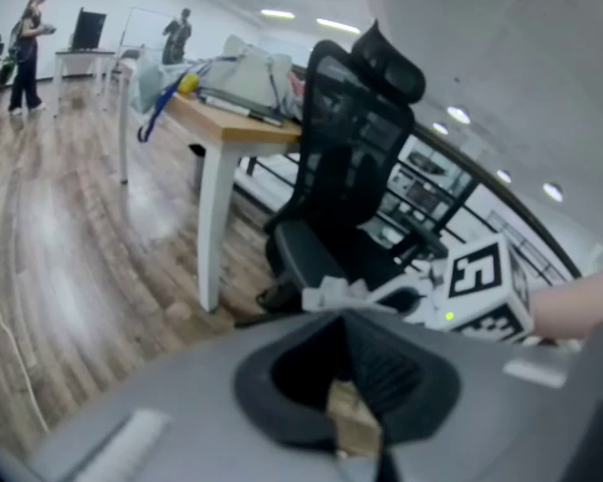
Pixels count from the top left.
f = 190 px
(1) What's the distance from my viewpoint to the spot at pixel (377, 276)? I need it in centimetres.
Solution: 64.0 cm
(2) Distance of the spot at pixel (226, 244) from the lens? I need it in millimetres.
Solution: 1080 mm
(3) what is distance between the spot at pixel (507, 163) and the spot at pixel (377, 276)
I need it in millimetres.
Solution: 6326 mm
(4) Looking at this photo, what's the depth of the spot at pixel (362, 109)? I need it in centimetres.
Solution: 45.9 cm
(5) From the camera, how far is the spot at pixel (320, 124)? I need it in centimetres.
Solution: 42.7 cm
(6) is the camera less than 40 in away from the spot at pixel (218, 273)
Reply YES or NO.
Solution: YES
